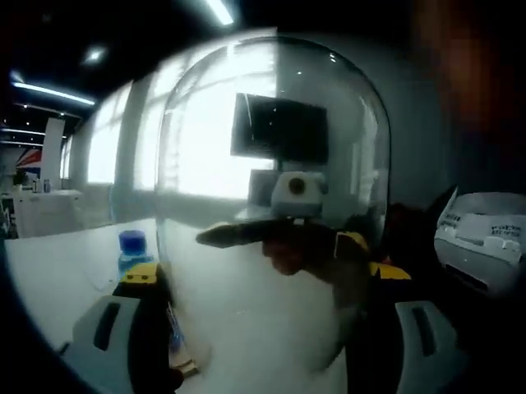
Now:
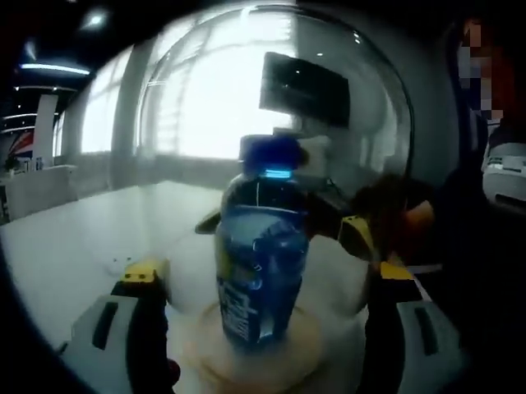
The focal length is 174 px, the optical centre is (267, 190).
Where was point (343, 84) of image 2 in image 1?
[320, 117]
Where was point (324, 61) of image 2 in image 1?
[303, 94]
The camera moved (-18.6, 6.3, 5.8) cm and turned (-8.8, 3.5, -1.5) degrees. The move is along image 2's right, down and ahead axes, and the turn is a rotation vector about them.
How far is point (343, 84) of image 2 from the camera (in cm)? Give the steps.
Match in image 1: (320, 117)
Lens distortion: too large to triangulate
Depth: about 90.6 cm
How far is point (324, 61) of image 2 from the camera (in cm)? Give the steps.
Match in image 1: (303, 94)
Lens distortion: too large to triangulate
Depth: about 101.2 cm
